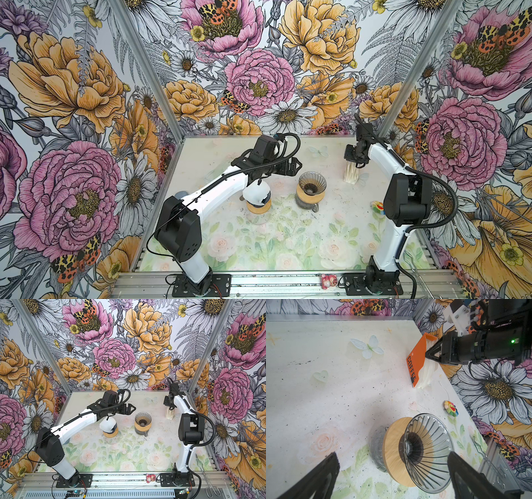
Q: Please state the horizontal and vertical adjustment that aligns the gripper's axis with the filter holder at [416, 363]. Measure in cm. Just the number. Use signs: + is right and up.
A: (+8.8, +0.2)
Q: Are the gripper fingertips closer than 7 cm to the dripper at [427, 451]?
A: No
Q: what's the forward distance to the filter holder at [416, 363] from the fingertips along the approach axis
Measure in cm. Just the number.
A: 34.8
